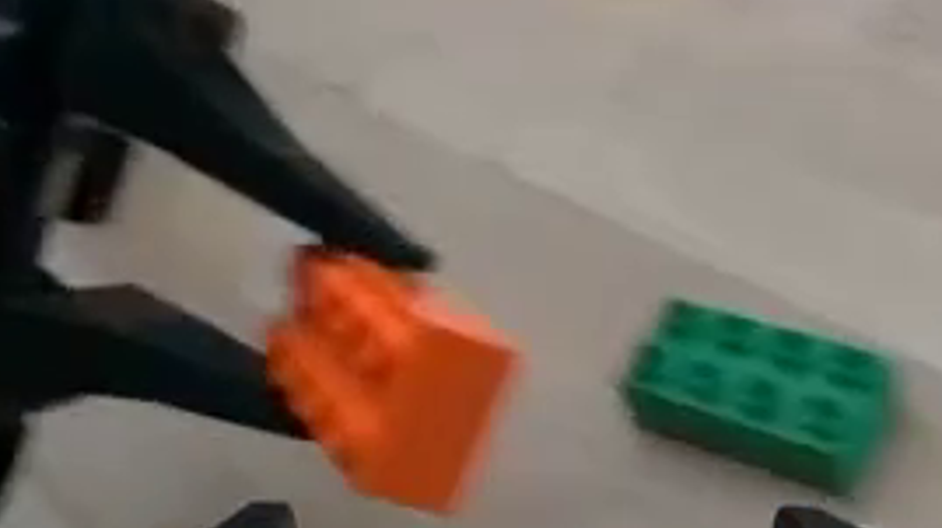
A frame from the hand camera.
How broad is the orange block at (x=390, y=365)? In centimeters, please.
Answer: Approximately 3.5 centimeters
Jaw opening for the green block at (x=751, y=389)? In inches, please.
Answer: Approximately 1.3 inches
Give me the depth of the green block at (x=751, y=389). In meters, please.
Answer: Approximately 0.282 meters
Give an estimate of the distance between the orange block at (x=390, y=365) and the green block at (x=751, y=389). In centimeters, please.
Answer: Approximately 12.6 centimeters
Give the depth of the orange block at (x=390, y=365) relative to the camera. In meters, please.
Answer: Approximately 0.190 meters
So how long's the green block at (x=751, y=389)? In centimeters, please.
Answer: Approximately 6.5 centimeters
